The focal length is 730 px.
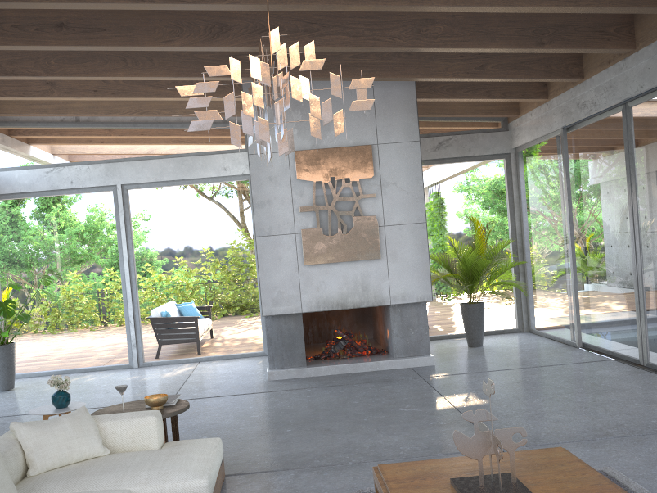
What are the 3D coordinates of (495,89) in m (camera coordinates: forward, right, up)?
(9.23, 2.09, 1.96)

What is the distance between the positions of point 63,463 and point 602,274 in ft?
20.9

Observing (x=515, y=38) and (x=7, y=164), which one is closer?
(x=515, y=38)

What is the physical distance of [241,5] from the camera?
5.63 m

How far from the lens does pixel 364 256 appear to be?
8598 mm

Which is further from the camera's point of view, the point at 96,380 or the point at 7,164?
the point at 7,164

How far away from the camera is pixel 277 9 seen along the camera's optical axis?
5.74 meters

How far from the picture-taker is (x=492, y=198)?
10.9 m

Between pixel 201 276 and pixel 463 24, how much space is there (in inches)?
216

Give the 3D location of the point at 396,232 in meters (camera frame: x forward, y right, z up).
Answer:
(8.66, 0.81, 0.16)

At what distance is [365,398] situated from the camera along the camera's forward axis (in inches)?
281

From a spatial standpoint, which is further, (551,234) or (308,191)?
(551,234)

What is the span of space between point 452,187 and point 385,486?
782 centimetres

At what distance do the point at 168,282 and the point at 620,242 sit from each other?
6.14 m

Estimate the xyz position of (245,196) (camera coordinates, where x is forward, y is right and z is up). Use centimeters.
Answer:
(1069, -123, 74)

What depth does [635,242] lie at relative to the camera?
25.0ft

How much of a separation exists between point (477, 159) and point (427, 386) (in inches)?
179

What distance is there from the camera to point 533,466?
11.8 feet

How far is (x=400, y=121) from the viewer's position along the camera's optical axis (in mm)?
8671

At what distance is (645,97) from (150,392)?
6184 mm

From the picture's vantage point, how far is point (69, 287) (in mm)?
10513

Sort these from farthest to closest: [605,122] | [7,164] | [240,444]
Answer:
[7,164]
[605,122]
[240,444]

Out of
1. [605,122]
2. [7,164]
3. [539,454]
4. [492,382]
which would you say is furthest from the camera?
[7,164]
